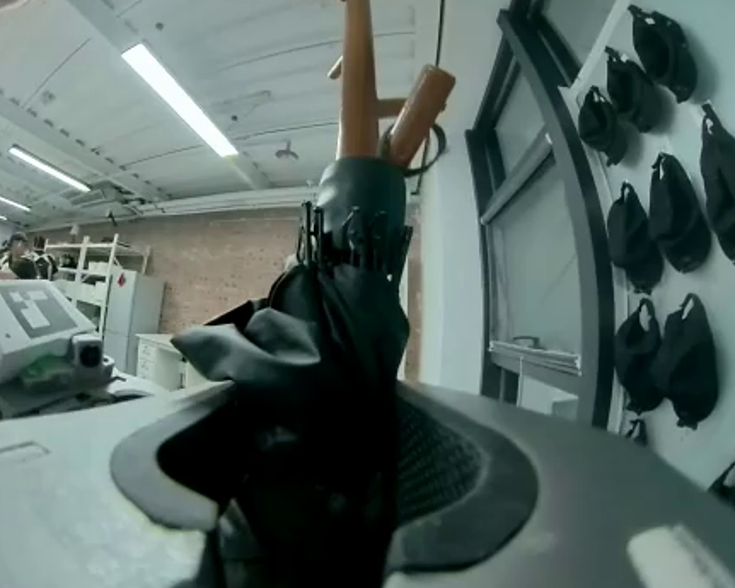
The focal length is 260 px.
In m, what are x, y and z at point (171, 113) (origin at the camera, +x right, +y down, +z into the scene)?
(-1.717, -1.600, 1.534)

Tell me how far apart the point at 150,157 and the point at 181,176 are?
1.709ft

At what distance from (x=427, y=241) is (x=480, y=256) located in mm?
721

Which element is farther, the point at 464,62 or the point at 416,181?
the point at 416,181

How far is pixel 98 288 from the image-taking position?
2412 millimetres

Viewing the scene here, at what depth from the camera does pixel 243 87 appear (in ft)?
4.687

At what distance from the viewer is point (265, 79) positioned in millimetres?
1386

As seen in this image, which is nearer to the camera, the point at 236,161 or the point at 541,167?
the point at 541,167

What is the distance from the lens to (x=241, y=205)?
2.765 m

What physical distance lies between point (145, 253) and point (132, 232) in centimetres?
66.3

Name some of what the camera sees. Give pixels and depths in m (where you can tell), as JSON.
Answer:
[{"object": "peg", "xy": [420, 113], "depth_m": 0.104}, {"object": "dark fabric", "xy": [329, 380]}]

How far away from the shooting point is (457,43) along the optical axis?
987 millimetres

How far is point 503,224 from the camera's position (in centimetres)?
140.7

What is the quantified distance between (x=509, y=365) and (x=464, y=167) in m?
1.298

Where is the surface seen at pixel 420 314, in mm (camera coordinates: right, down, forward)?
(519, 204, 2582)

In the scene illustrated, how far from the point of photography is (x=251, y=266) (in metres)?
2.952

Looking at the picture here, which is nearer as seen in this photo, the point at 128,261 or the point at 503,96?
the point at 503,96

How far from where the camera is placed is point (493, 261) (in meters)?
1.524
